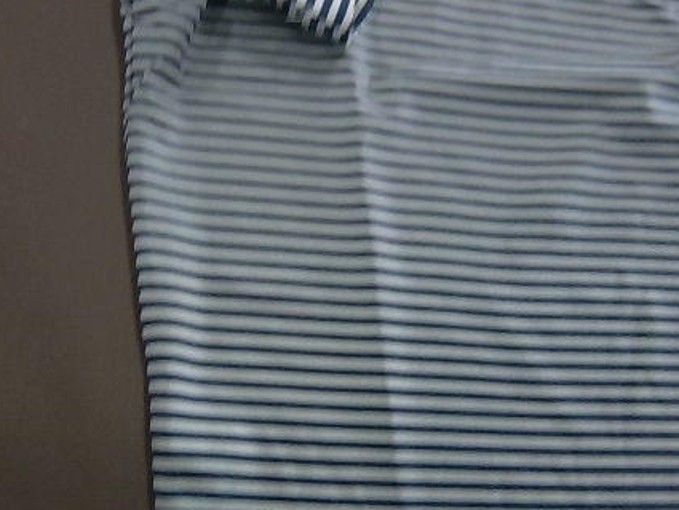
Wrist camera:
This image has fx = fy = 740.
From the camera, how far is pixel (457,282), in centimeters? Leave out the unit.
30.6
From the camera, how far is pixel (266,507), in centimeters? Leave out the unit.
25.8
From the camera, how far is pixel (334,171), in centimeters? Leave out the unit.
31.0
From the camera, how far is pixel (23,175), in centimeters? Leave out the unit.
27.9
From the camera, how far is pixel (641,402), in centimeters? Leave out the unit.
30.7
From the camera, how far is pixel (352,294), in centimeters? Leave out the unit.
29.3
